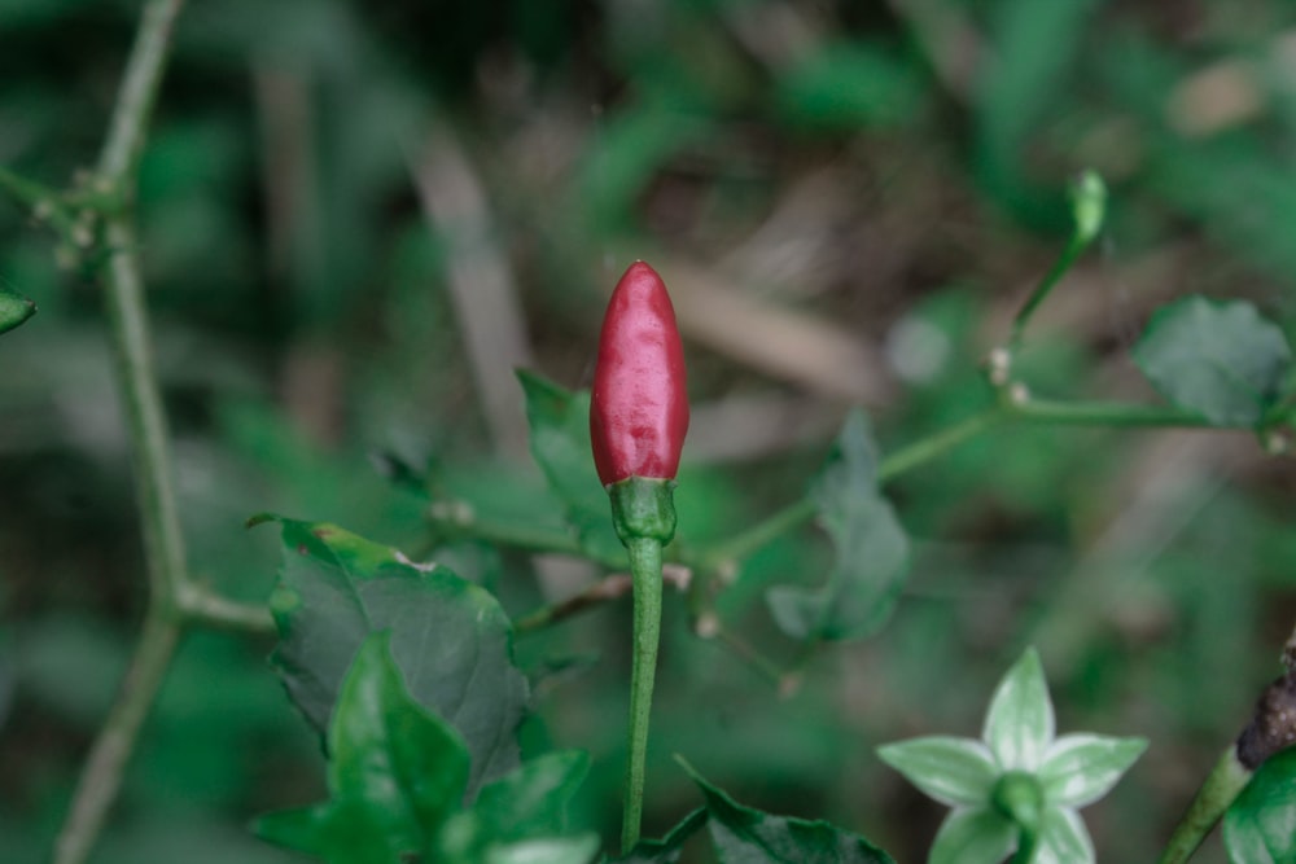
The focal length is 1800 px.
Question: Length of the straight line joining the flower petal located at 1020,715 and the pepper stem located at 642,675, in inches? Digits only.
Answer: 1.7

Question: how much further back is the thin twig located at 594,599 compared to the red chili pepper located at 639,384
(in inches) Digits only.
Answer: 1.0

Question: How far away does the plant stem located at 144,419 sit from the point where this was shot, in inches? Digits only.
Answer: 8.5

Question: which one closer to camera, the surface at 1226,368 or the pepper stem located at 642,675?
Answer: pepper stem located at 642,675

